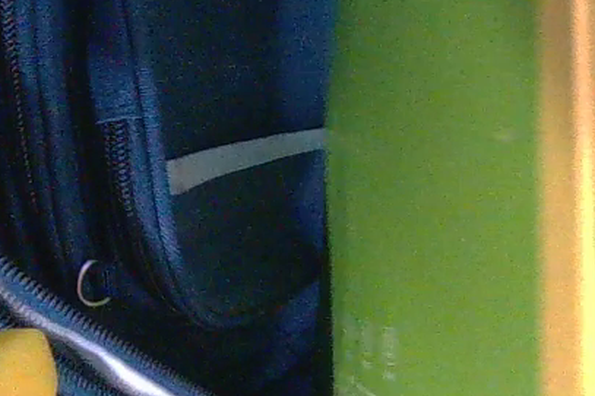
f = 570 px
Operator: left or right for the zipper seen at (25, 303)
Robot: Left, that's it.
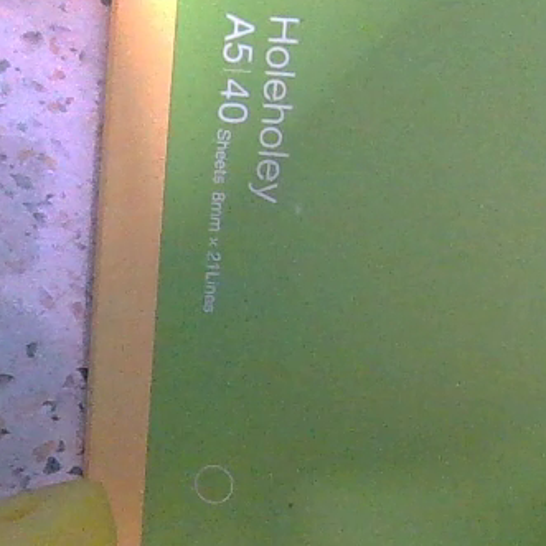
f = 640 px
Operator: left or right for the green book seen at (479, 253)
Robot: Right, that's it.
